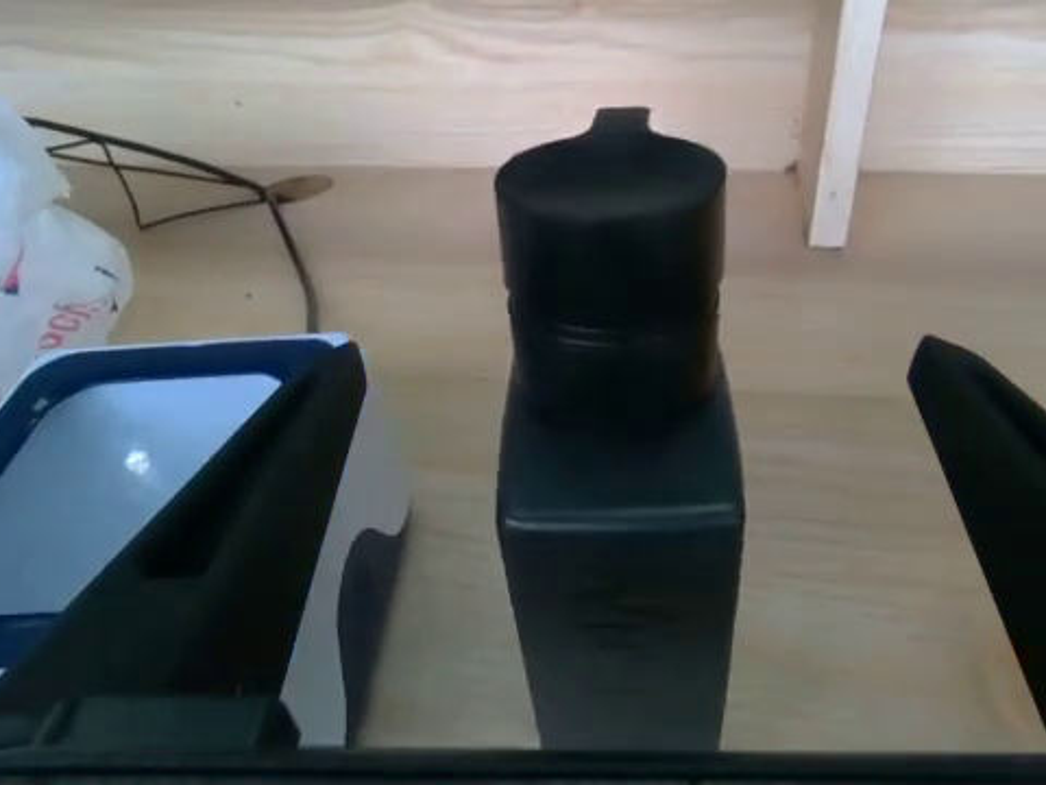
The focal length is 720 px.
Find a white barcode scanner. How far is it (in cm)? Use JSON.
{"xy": [114, 491], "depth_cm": 16.8}
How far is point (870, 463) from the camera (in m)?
0.242
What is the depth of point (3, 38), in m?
0.494
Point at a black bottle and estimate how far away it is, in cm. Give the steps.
Location: (615, 437)
Opposite edges: (501, 429), (732, 428)
Apparent span = √((732 − 501)² + (429 − 428)²) = 231 px
Real span ≈ 3.4 cm
Depth = focal length × real span ÷ apparent span = 720 × 3.4 ÷ 231 = 10.6 cm
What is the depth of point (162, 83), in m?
0.491
